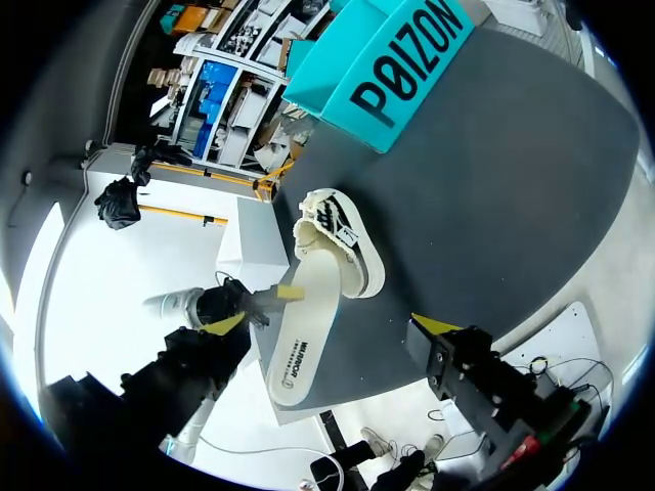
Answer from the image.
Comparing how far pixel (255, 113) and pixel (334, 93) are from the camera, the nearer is pixel (334, 93).
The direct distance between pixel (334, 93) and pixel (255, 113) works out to 214.8 cm.
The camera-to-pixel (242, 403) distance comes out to 114.1 cm.
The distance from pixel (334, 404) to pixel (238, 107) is 247.3 cm.
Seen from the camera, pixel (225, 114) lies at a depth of 187.0 cm.
